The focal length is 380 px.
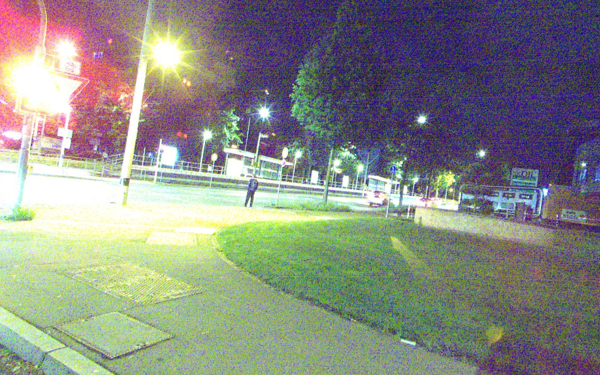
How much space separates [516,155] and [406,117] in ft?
177

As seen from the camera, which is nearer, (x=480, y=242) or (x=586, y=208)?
(x=480, y=242)

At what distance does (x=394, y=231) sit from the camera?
7.53 meters

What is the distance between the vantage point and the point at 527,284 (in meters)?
5.08

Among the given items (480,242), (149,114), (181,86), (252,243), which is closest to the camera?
(480,242)

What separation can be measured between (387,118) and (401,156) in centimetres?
1659

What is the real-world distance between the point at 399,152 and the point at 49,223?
3214cm

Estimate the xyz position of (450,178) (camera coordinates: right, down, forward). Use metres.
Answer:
(17.80, -1.04, 44.44)

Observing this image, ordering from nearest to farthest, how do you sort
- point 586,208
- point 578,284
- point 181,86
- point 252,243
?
point 578,284 → point 252,243 → point 586,208 → point 181,86

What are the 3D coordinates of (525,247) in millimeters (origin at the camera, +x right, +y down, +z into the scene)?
(3914, 1007, 6463)

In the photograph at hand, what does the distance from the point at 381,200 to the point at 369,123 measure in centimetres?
1816

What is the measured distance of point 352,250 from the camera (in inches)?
258

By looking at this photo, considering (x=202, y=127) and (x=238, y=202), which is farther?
(x=202, y=127)

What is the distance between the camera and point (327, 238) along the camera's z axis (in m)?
7.45

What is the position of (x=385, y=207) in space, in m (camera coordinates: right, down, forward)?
(8.14, 1.83, 36.16)

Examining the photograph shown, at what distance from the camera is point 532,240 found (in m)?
7.40

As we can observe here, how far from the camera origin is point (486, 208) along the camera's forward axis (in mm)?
13692

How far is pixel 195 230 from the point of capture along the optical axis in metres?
9.41

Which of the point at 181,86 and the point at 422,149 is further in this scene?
the point at 181,86

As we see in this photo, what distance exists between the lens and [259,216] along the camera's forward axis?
577 inches

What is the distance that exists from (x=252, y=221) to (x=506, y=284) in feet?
29.2

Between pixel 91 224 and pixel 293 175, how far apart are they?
65.6m

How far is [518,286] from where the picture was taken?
5082mm
